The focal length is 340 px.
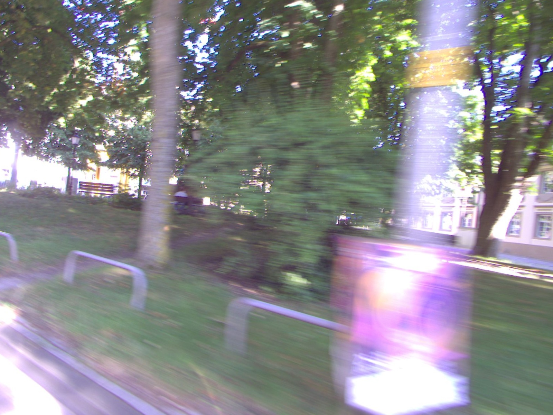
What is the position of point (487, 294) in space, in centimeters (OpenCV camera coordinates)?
(343, 138, 575)

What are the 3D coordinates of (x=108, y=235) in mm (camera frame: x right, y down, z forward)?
(-4252, 677, 8390)

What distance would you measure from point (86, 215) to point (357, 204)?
32.9 ft

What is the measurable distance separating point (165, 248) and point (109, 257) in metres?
2.02

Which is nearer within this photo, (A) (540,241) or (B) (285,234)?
(B) (285,234)

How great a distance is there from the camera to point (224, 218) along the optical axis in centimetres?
465

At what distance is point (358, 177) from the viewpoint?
4359 millimetres

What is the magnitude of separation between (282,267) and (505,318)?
3077 mm

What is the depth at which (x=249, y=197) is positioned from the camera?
4.35 meters

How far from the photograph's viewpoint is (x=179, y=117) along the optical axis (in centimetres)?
550

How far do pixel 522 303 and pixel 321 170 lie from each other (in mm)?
3902

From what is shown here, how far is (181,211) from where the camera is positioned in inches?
632

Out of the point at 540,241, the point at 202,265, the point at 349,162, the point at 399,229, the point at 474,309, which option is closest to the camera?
the point at 349,162

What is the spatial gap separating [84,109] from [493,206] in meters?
17.8

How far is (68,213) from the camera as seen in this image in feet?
36.7

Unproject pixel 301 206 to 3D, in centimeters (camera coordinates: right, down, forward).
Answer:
(29, -1, 413)

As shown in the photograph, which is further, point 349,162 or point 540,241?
point 540,241

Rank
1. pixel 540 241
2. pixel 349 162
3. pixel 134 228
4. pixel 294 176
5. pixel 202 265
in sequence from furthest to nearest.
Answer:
pixel 540 241 → pixel 134 228 → pixel 202 265 → pixel 349 162 → pixel 294 176

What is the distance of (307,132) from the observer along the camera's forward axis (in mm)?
4804

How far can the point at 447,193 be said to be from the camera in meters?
2.08

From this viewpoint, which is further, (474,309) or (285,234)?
(474,309)

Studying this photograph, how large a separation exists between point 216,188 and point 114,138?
30.8 metres

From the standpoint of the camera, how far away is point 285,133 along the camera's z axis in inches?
187
